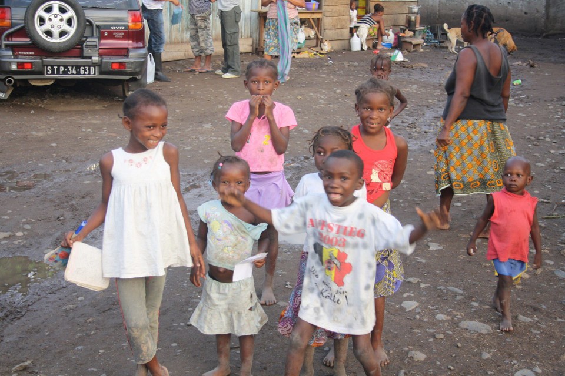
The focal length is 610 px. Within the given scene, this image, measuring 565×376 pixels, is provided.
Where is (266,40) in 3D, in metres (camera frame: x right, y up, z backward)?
(-0.31, 2.80, -11.56)

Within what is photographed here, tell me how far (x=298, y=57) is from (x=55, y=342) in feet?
38.9

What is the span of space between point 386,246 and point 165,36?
11.0 metres

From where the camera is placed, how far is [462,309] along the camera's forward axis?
3.99 meters

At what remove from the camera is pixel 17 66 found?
7.87 metres

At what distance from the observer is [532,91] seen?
442 inches

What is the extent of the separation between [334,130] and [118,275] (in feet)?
4.20

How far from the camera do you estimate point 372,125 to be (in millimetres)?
3277

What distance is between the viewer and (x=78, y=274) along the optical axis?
9.29 ft

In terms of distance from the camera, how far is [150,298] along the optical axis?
3.04 m

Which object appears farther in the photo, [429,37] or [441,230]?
[429,37]

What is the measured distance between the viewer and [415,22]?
58.0 ft

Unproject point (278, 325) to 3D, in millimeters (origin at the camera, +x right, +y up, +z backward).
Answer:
(-20, -724, -3201)

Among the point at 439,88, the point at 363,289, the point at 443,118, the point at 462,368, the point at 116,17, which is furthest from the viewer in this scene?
the point at 439,88

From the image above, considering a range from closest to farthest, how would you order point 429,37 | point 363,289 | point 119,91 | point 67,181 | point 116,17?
point 363,289 → point 67,181 → point 116,17 → point 119,91 → point 429,37

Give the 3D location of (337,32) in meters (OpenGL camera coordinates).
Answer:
(1.45, 4.11, -16.08)

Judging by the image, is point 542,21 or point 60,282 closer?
point 60,282

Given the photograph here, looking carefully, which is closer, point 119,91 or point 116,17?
point 116,17

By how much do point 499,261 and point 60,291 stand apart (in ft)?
9.43

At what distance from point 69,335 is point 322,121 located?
5705 millimetres

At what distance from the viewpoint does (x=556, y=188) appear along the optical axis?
625 cm

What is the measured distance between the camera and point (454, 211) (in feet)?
18.9

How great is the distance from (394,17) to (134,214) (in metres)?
16.7
